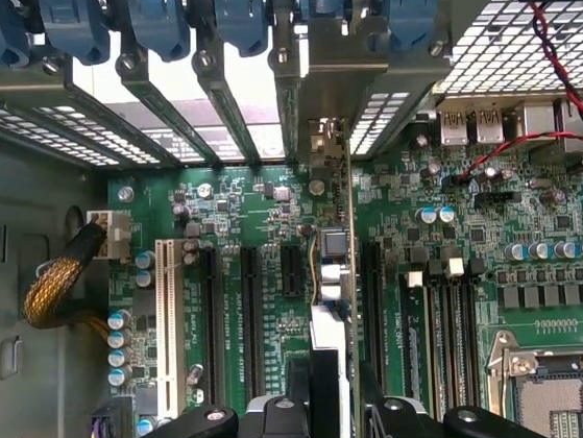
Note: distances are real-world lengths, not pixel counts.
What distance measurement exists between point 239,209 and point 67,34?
0.127m

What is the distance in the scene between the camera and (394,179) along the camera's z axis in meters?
0.216

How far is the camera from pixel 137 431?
0.202 m

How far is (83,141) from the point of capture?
16.2 centimetres

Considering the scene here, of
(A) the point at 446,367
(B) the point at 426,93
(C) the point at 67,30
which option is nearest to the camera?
(C) the point at 67,30

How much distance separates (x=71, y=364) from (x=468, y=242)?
0.203m

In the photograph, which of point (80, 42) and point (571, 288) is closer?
point (80, 42)

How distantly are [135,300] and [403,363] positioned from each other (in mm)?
141

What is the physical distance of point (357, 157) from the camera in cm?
21.0

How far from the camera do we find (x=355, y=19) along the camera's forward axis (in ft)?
0.345

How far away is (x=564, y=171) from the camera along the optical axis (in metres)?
0.214

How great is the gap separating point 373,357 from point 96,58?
0.177 m

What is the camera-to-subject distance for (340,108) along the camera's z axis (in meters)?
0.136

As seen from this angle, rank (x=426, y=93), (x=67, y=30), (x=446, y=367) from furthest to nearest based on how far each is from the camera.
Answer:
(x=446, y=367) → (x=426, y=93) → (x=67, y=30)

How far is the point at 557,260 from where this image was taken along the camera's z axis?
0.690ft

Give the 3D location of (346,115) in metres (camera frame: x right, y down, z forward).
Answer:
(0.019, -0.036, 0.142)

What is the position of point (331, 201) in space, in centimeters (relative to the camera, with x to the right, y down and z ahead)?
(2.1, -0.9, 21.6)

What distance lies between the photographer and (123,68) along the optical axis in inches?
4.29

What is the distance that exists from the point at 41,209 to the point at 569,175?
258mm

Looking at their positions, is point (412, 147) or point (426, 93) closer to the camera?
point (426, 93)

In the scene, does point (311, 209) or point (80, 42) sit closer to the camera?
point (80, 42)

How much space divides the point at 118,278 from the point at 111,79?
127mm

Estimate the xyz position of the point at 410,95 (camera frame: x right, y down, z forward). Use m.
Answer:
(0.036, -0.038, 0.124)
